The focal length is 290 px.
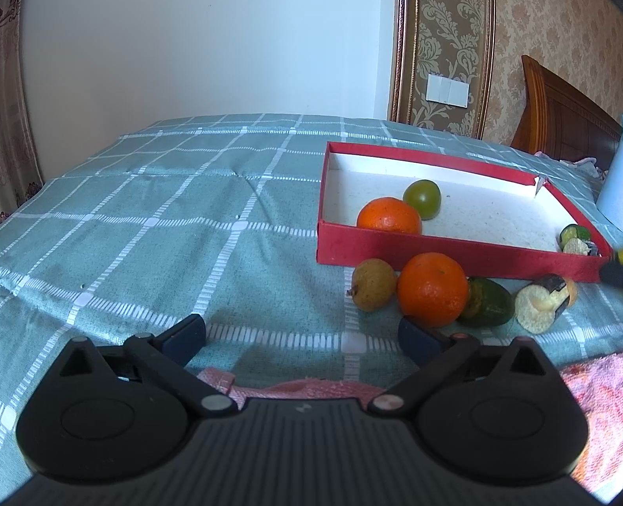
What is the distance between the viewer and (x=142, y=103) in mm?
702

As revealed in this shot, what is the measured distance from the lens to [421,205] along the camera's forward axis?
0.791 ft

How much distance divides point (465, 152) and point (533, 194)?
0.621 ft

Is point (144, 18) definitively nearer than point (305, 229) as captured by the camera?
No

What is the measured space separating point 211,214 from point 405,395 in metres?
0.229

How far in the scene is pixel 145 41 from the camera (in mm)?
588

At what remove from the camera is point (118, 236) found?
22.0cm

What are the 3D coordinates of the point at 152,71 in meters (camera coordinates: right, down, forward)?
(-0.471, -0.540, 0.652)

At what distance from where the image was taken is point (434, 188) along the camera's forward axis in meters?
0.241

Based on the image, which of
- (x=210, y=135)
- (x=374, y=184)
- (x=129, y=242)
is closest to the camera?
(x=129, y=242)

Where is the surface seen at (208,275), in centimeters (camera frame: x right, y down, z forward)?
(-6.9, 1.6, 18.8)

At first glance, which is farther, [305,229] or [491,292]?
[305,229]

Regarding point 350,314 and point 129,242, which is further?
point 129,242

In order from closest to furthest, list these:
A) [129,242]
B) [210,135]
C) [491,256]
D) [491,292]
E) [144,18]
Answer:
[491,292] < [491,256] < [129,242] < [210,135] < [144,18]

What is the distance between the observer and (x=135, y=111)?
71.0 cm

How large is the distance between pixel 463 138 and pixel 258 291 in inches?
25.19

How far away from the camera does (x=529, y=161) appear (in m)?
0.534

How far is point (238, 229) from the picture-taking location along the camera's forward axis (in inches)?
9.25

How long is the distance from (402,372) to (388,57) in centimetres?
88.3

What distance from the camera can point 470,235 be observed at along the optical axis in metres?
0.243

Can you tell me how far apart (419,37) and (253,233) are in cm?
84.5

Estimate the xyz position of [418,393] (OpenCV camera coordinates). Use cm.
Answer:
(2.7, 3.6, 6.5)

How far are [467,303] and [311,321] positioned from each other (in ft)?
0.300
